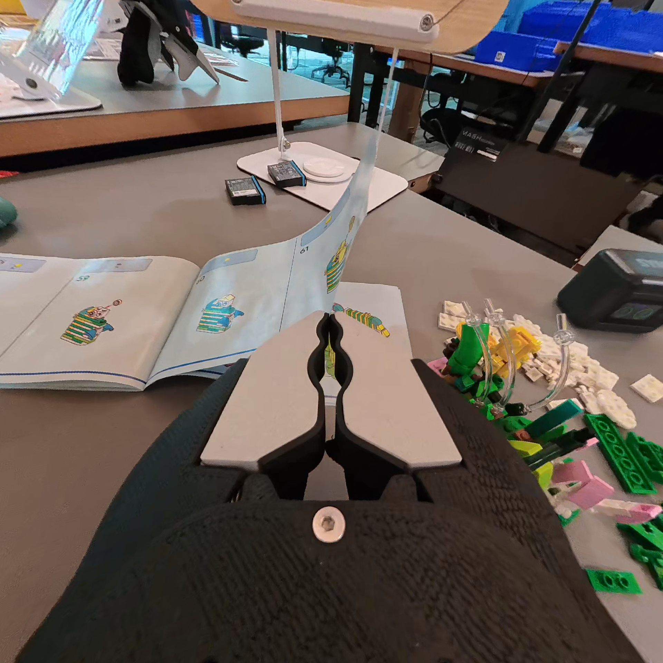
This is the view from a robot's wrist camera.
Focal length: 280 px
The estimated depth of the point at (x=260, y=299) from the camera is 188 millimeters.
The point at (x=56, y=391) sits 174 millimeters from the camera.
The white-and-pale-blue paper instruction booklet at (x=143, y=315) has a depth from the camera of 206 millimeters.
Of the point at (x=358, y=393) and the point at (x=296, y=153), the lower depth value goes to the point at (x=358, y=393).
